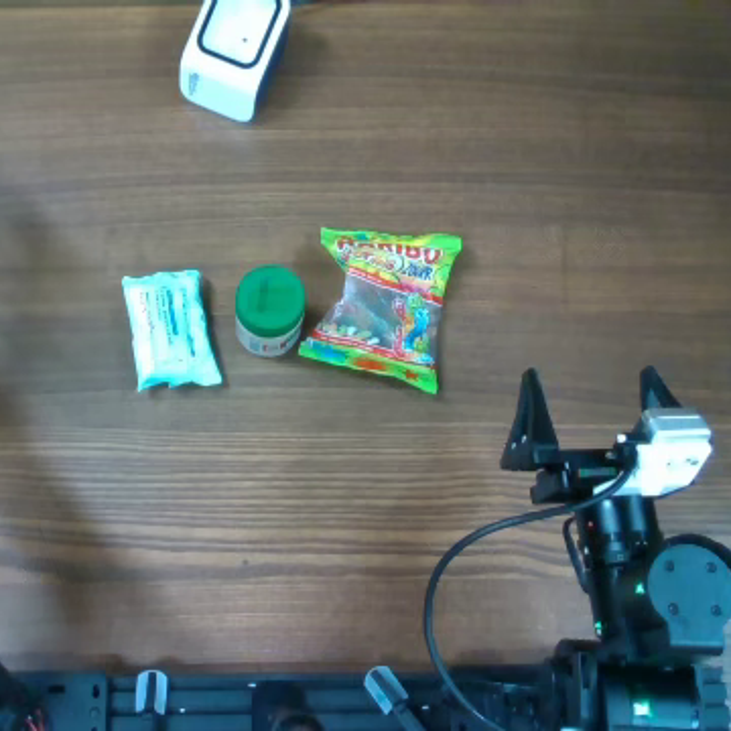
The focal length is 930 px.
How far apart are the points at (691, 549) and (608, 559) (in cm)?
8.3
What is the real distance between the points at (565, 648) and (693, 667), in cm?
9.6
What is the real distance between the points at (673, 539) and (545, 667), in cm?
18.2
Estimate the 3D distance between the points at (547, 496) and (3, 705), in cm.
44.8
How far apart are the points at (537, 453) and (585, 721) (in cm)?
18.7
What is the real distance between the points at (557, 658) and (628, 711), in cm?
9.0
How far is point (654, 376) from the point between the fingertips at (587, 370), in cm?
5.0
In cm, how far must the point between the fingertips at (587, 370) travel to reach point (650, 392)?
5.4
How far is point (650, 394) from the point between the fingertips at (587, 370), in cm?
5.5
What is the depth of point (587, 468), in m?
0.676
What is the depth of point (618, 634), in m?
0.661
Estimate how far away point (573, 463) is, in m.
0.677
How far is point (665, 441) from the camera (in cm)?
72.3
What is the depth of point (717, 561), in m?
0.591
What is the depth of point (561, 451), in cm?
67.9
